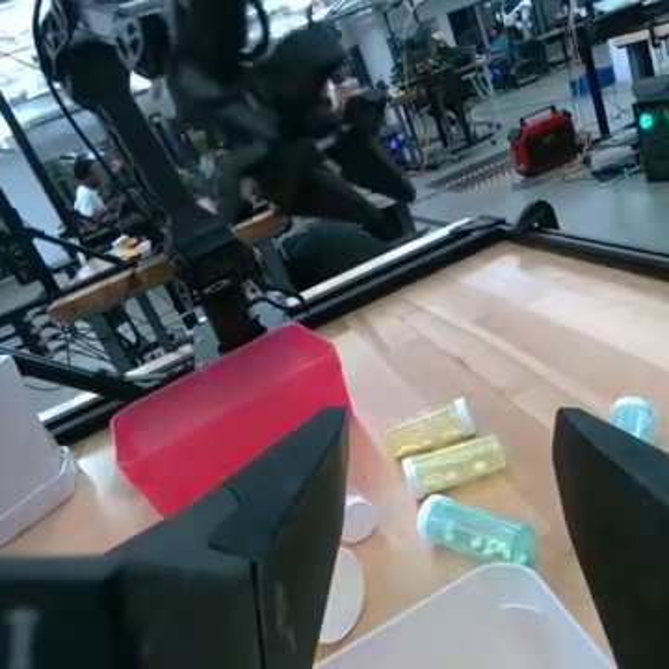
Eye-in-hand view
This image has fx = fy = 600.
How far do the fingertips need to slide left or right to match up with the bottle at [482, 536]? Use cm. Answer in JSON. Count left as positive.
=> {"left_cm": -3.2}
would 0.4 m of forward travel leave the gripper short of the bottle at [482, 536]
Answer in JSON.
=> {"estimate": false}
